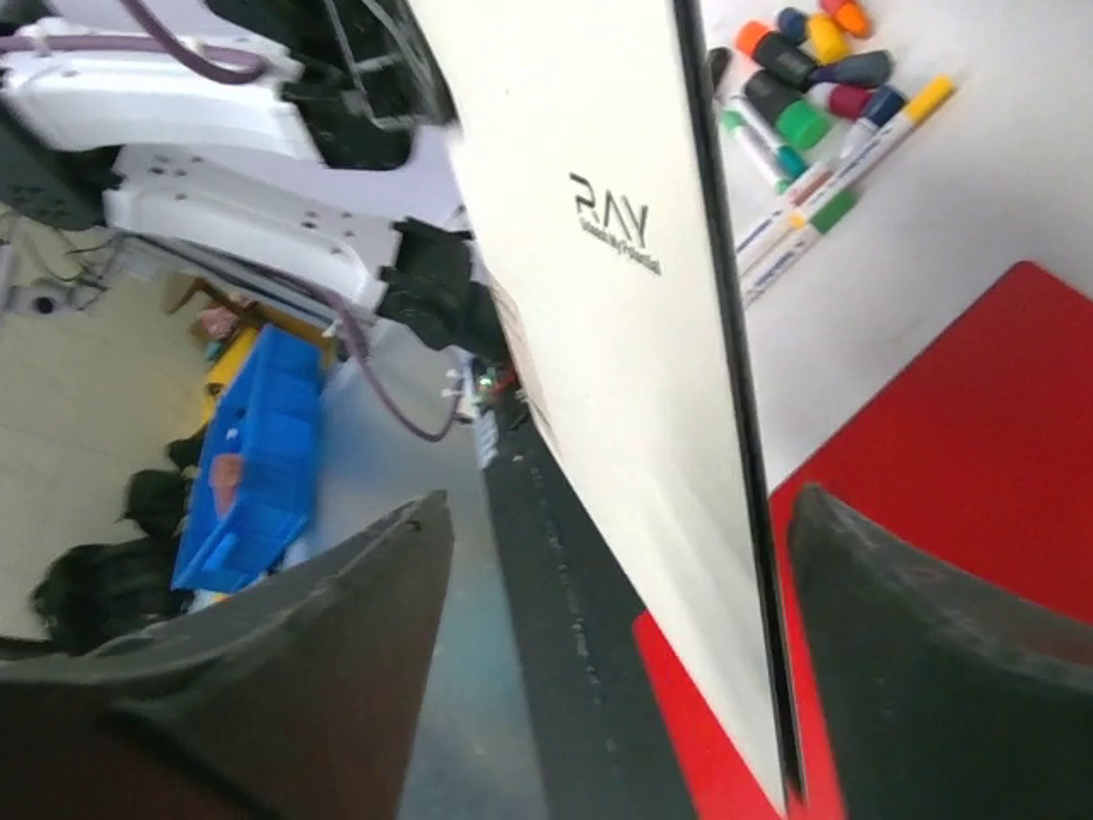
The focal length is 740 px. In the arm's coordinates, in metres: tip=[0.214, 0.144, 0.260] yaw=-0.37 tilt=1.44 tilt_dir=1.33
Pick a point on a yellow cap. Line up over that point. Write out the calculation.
Yellow cap: pixel (940, 89)
Going straight down, the gripper lands at: (1037, 669)
Offset right in the picture: about 0.032 m (as if seen from straight overhead; perspective puts the point's pixel left of the landing spot)
Offset up in the picture: about 0.331 m
Picture right, in the arm's axes = (cos(yaw), sin(yaw)) = (cos(-0.37), sin(-0.37)) = (0.932, -0.362)
Picture up, in the arm's axes = (-sin(yaw), cos(yaw)) = (0.362, 0.932)
Move = offset right * picture right + offset up * picture up = 0.032 * (0.932, -0.362) + 0.331 * (0.362, 0.932) = (0.150, 0.297) m
Goal = tip + move = (0.214, 0.144) + (0.150, 0.297) = (0.364, 0.441) m
Distance to move = sqrt(0.150^2 + 0.297^2) = 0.333 m
Already lined up (within 0.02 m)? 0.333 >= 0.02, so no
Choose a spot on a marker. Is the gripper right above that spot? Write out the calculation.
Marker: pixel (788, 158)
Going straight down, the gripper lands at: (1037, 669)
Offset right in the picture: about -0.071 m
Offset up in the picture: about 0.350 m
Picture right, in the arm's axes = (cos(yaw), sin(yaw)) = (cos(-0.37), sin(-0.37)) = (0.932, -0.362)
Picture up, in the arm's axes = (-sin(yaw), cos(yaw)) = (0.362, 0.932)
Move = offset right * picture right + offset up * picture up = -0.071 * (0.932, -0.362) + 0.350 * (0.362, 0.932) = (0.061, 0.352) m
Goal = tip + move = (0.214, 0.144) + (0.061, 0.352) = (0.275, 0.496) m
Distance to move = sqrt(0.061^2 + 0.352^2) = 0.357 m
Lined up (within 0.02 m)? 0.357 >= 0.02, so no
